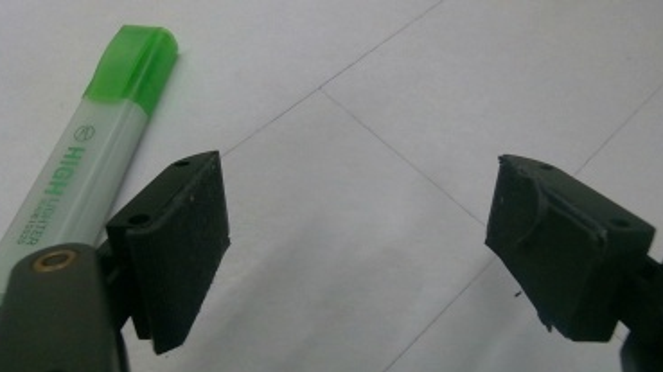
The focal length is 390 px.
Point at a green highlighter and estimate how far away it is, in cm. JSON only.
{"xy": [78, 180], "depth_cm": 12.8}
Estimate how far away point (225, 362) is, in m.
0.114
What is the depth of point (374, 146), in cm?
14.5
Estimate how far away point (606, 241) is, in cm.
6.1
